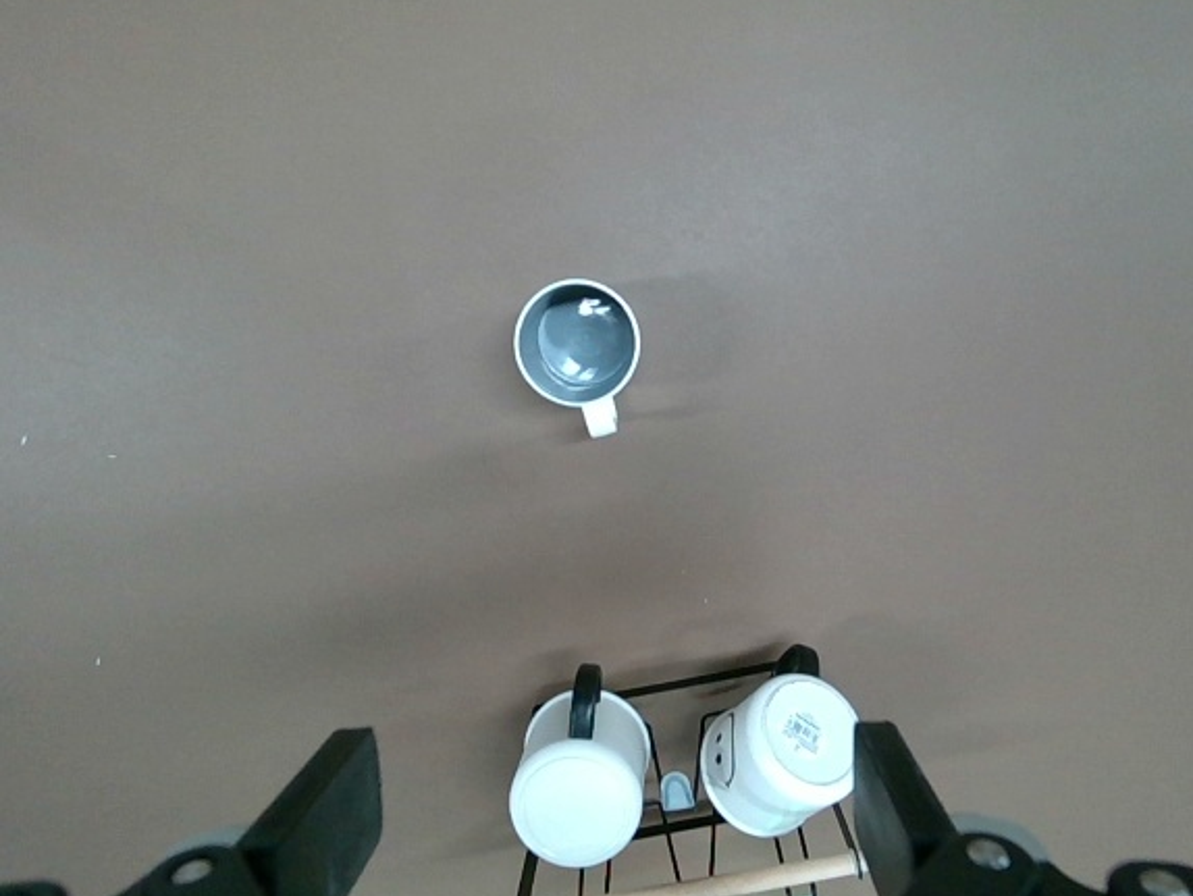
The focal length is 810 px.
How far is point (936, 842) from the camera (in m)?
0.113
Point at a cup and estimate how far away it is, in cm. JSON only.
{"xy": [574, 339], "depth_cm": 61.6}
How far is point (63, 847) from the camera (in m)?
0.676
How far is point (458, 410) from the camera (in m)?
0.624
